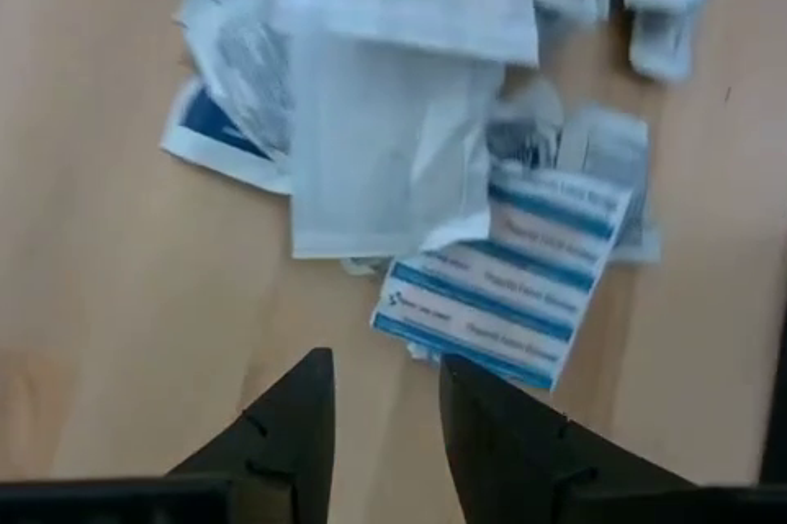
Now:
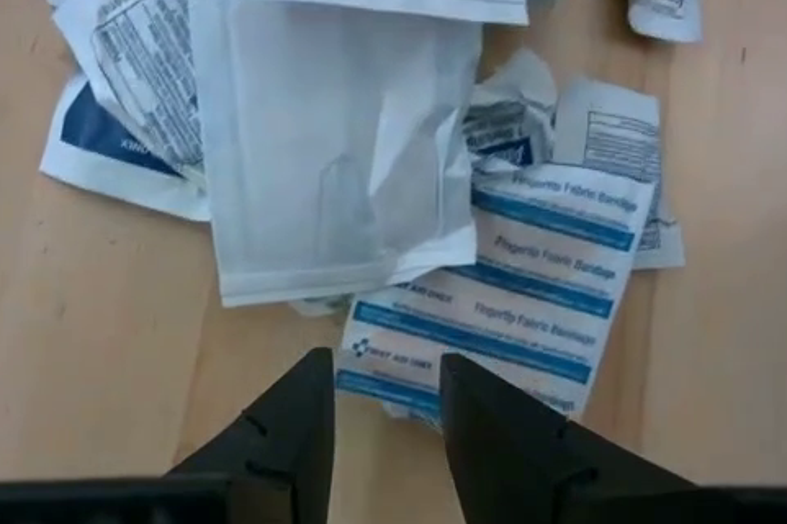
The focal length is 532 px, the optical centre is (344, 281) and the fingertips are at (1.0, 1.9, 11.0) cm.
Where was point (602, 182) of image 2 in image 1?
[591, 185]
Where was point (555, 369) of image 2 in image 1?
[544, 329]
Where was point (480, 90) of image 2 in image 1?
[501, 108]
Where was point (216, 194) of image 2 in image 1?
[297, 174]
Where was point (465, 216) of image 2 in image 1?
[482, 203]
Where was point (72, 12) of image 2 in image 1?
[198, 29]
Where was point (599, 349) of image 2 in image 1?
[579, 318]
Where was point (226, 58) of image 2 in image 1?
[314, 77]
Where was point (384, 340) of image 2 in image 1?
[413, 294]
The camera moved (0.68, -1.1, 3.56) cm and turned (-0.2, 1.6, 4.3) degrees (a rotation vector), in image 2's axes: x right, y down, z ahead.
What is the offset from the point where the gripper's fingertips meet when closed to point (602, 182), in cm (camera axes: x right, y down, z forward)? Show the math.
Same point in image 1: (591, 185)
Lens distortion: small
With the camera's turn undone = (591, 185) rotated by (0.2, -1.6, -4.3) degrees = (566, 167)
Shift in x = 566 - 602 = -36 px
Pixels from centre = 566 - 344 = 222 px
Depth = (focal length * move right - pixels from centre * move ahead) / shift = (532 * 0.68 - 222 * 3.56) / (-36) = (361.76 - 790.32) / (-36) = -428.56 / (-36) = 11.9 cm
Right of the camera = (x - centre x) * depth / focal length = (602 - 344) * 11.9 / 532 = 5.8 cm
Down from the camera = (y - centre y) * depth / focal length = (182 - 281) * 11.9 / 532 = -2.2 cm
Offset = (right, down, depth) - fingertips = (5.8, -2.2, 11.9) - (1.0, 1.9, 11.0) = (4.8, -4.1, 0.9) cm
Between the fingers? no
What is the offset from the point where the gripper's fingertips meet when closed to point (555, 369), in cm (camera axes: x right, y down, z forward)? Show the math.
Same point in image 1: (544, 329)
Lens distortion: small
With the camera's turn undone = (544, 329) rotated by (0.2, -1.6, -4.3) degrees = (530, 312)
Shift in y = 312 - 369 = -57 px
Pixels from centre = 312 - 281 = 31 px
Depth = (focal length * move down - pixels from centre * move ahead) / shift = (532 * (-1.1) - 31 * 3.56) / (-57) = (-585.2 - 110.36) / (-57) = -695.56 / (-57) = 12.2 cm
Right of the camera = (x - centre x) * depth / focal length = (555 - 344) * 12.2 / 532 = 4.8 cm
Down from the camera = (y - centre y) * depth / focal length = (369 - 281) * 12.2 / 532 = 2.0 cm
Offset = (right, down, depth) - fingertips = (4.8, 2.0, 12.2) - (1.0, 1.9, 11.0) = (3.8, 0.1, 1.2) cm
Between the fingers? maybe
